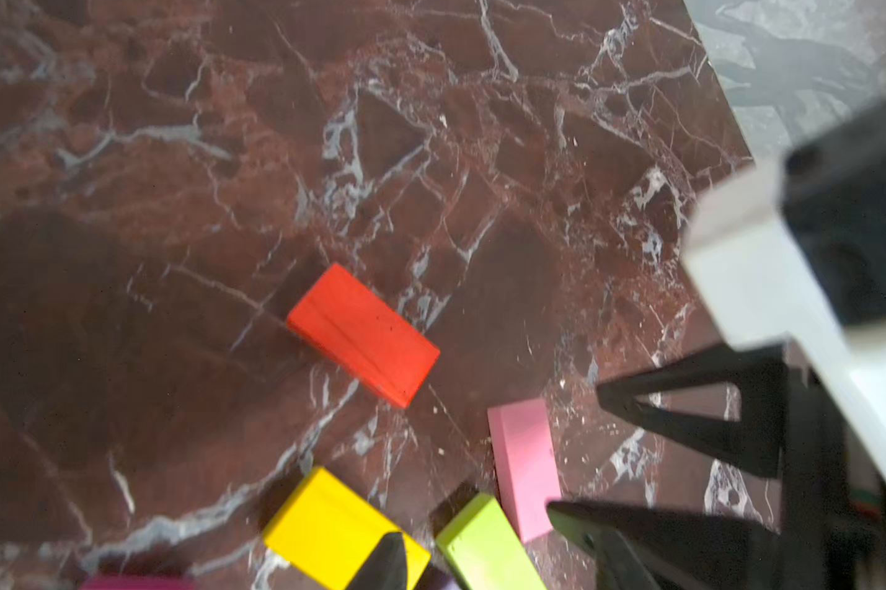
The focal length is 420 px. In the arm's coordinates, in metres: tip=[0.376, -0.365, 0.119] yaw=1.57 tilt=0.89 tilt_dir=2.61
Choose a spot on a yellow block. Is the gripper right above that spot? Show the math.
Yellow block: pixel (328, 528)
Going straight down, the gripper lands at: (373, 500)
Gap right in the picture ≈ -0.020 m
Gap up in the picture ≈ -0.007 m
Picture right, in the arm's axes = (cos(yaw), sin(yaw)) = (cos(1.57), sin(1.57)) = (0.001, 1.000)
Picture up, in the arm's axes = (-sin(yaw), cos(yaw)) = (-1.000, 0.001)
Move = gap right · picture right + gap up · picture up = -0.020 · (0.001, 1.000) + (-0.007) · (-1.000, 0.001) = (0.007, -0.020) m
Goal = tip + move = (0.376, -0.365) + (0.007, -0.020) = (0.383, -0.385) m
Distance to move = √(0.007² + (-0.020)²) = 0.021 m
Lined up (within 0.02 m)? 0.021 ≥ 0.02, so no
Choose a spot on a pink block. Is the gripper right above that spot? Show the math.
Pink block: pixel (518, 422)
Going straight down, the gripper lands at: (373, 500)
Gap right in the picture ≈ 0.069 m
Gap up in the picture ≈ 0.031 m
Picture right, in the arm's axes = (cos(yaw), sin(yaw)) = (cos(1.57), sin(1.57)) = (0.001, 1.000)
Picture up, in the arm's axes = (-sin(yaw), cos(yaw)) = (-1.000, 0.001)
Move = gap right · picture right + gap up · picture up = 0.069 · (0.001, 1.000) + 0.031 · (-1.000, 0.001) = (-0.031, 0.069) m
Goal = tip + move = (0.376, -0.365) + (-0.031, 0.069) = (0.345, -0.296) m
Distance to move = √((-0.031)² + 0.069²) = 0.076 m
Lined up (within 0.02 m)? 0.076 ≥ 0.02, so no
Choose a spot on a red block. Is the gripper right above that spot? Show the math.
Red block: pixel (340, 316)
Going straight down, the gripper lands at: (373, 500)
Gap right in the picture ≈ -0.024 m
Gap up in the picture ≈ 0.070 m
Picture right, in the arm's axes = (cos(yaw), sin(yaw)) = (cos(1.57), sin(1.57)) = (0.001, 1.000)
Picture up, in the arm's axes = (-sin(yaw), cos(yaw)) = (-1.000, 0.001)
Move = gap right · picture right + gap up · picture up = -0.024 · (0.001, 1.000) + 0.070 · (-1.000, 0.001) = (-0.070, -0.024) m
Goal = tip + move = (0.376, -0.365) + (-0.070, -0.024) = (0.306, -0.389) m
Distance to move = √((-0.070)² + (-0.024)²) = 0.074 m
Lined up (within 0.02 m)? 0.074 ≥ 0.02, so no
